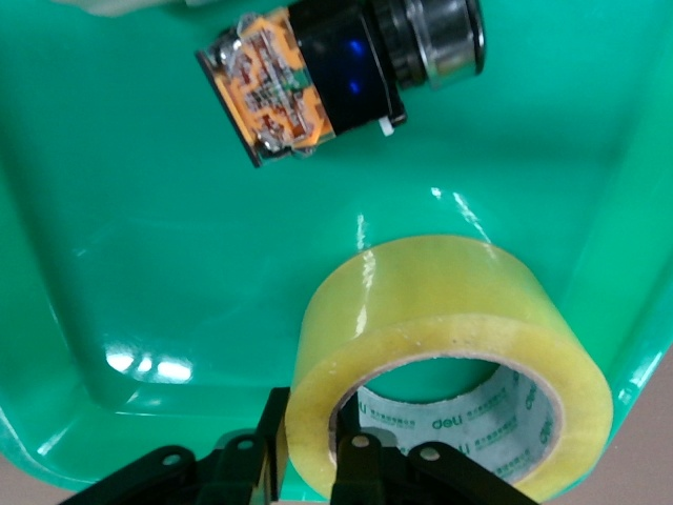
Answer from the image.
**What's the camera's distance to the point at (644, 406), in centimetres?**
approx. 20.0 centimeters

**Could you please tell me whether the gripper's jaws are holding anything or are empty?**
Holding the tape roll's rim

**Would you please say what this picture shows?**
A black gripper is at the rim of a roll of yellowish clear tape in a green plastic container, with a small device with a black cylindrical end nearby.

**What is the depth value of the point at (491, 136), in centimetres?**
approx. 13.3 centimeters

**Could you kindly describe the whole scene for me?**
A shiny green plastic container fills most of the view, with a roll of yellowish transparent tape towards the lower right and black gripper jaws at its rim. Near the top is a small device with a black cylindrical end and an orange patterned section. A bit of a plain brownish surface shows at the lower corners.

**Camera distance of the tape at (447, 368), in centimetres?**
approx. 18.6 centimeters

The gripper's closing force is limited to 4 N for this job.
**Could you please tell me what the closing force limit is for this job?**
The closing force limit is 4 N.

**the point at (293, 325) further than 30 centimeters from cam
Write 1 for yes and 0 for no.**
0

